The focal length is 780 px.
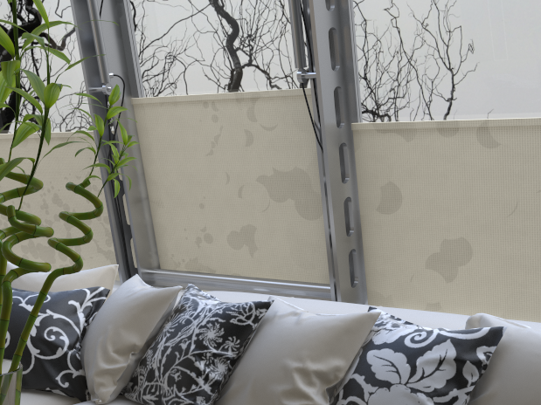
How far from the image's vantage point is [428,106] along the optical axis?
394 centimetres

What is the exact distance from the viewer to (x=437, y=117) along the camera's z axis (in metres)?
3.94

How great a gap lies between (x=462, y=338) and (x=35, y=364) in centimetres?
172

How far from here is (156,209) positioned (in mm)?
4947

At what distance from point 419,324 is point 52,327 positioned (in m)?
1.51

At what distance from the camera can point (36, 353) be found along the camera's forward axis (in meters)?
3.15

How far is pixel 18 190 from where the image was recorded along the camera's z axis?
5.74 feet

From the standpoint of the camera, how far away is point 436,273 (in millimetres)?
4098

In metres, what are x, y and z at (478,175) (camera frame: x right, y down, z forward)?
(1.02, -0.13, 3.84)

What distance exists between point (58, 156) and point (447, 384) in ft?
11.7

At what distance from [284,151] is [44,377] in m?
1.87

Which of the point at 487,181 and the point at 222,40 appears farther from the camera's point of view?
the point at 222,40

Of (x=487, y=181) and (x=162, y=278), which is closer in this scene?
(x=487, y=181)

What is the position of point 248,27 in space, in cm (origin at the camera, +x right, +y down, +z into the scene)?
(-12, -97, 433)

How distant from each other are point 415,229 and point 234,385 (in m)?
1.65

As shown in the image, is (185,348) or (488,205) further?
(488,205)

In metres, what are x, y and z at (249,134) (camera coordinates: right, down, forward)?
(-0.12, -0.39, 4.44)

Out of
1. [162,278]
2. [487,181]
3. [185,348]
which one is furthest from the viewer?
[162,278]

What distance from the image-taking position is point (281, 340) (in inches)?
109

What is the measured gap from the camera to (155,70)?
473 cm

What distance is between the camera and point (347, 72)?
13.4 ft

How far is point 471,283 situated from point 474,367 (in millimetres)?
1616

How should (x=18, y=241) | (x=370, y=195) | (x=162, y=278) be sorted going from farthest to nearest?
(x=162, y=278), (x=370, y=195), (x=18, y=241)
